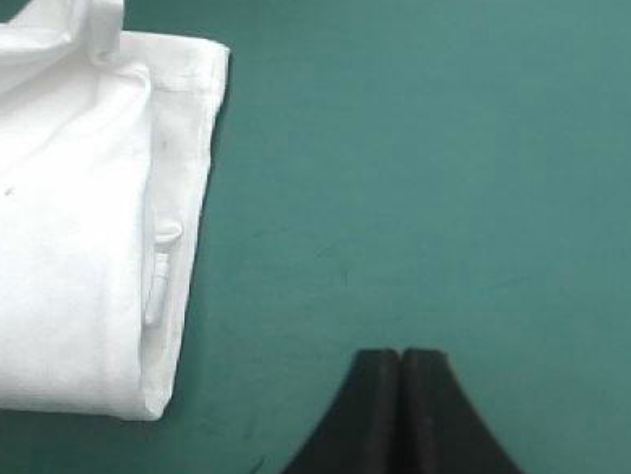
### Determine whether point 83,133 is positioned at a distance of less than 20 cm from the camera. (yes/no)
no

### Taking depth into account, what's the distance between point 83,133 and point 177,117? No need to be exact. Reply in plain English.
I get 3 cm.

### How far does the camera sit from point 86,59? No need to be exact. Reply in plain English.
Depth: 32 cm.

### How distant is point 453,105 from point 86,59? No need to be exact. Reply in plain English.
I get 14 cm.

### Could you estimate how far point 177,117 is from the camera? No need to be exact. Reply in plain English.
It's 31 cm away.

